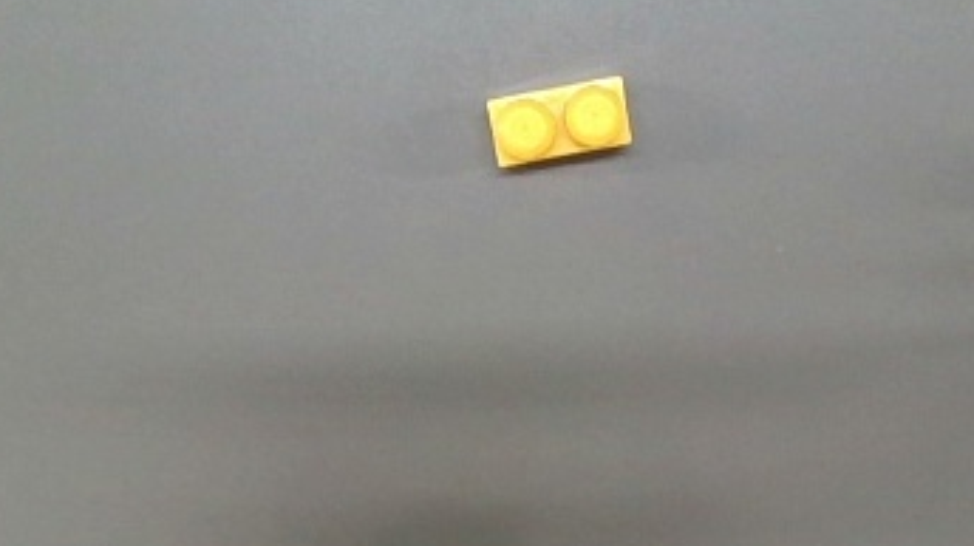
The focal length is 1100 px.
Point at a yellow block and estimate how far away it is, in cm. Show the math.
Pixel: (576, 120)
Opposite edges: (495, 134), (625, 110)
Span in pixels = √((625 − 495)² + (134 − 110)²) = 132 px
Physical span ≈ 6.1 cm
Distance = focal length × physical span / span in pixels = 1100 × 6.1 / 132 = 50.8 cm
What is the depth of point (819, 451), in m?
0.555
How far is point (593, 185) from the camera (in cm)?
52.7
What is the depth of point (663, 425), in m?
0.552
